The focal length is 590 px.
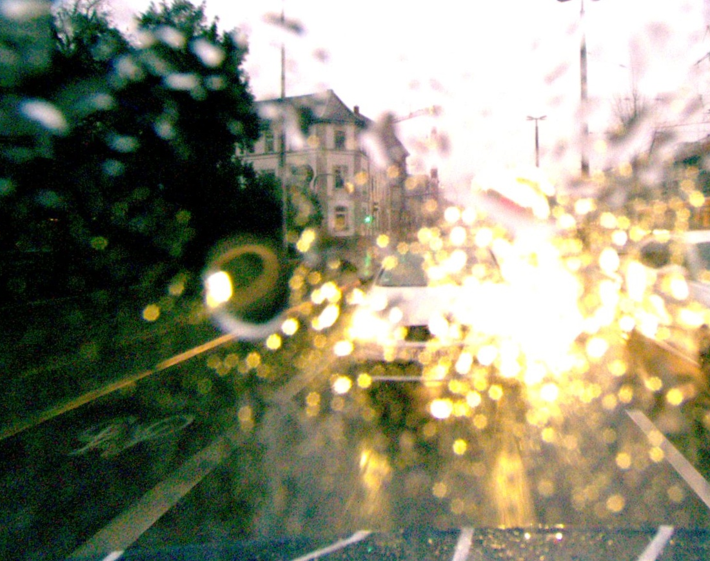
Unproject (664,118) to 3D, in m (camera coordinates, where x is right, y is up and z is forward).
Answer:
(10.54, 5.48, 18.05)

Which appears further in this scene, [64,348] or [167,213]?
[167,213]

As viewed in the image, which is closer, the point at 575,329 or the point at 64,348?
the point at 64,348

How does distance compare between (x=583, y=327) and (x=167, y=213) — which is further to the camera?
(x=167, y=213)

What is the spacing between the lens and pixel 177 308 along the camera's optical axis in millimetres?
10178

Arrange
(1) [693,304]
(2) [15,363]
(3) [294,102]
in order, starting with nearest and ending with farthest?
(1) [693,304]
(2) [15,363]
(3) [294,102]

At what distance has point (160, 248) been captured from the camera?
12.9 meters

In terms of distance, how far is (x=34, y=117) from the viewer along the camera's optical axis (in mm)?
6929

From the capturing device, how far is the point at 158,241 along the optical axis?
502 inches

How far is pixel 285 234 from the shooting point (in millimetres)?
17726

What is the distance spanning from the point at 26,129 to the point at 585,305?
27.9ft

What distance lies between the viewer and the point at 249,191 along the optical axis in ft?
54.5

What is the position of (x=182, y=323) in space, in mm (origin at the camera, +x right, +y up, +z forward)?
(-2649, -653, 10355)

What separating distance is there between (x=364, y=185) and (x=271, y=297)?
44.5m

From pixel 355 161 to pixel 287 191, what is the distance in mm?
38209

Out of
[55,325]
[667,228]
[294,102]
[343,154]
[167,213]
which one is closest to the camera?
[55,325]

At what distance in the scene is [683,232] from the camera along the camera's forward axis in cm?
3231

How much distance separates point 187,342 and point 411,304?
17.5 ft

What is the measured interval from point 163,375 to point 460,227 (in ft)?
70.5

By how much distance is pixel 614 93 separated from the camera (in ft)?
63.2

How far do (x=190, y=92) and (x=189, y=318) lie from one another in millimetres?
5739

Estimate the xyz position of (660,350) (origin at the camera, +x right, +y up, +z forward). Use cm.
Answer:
(332, -78, 593)

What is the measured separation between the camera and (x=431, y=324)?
5539mm
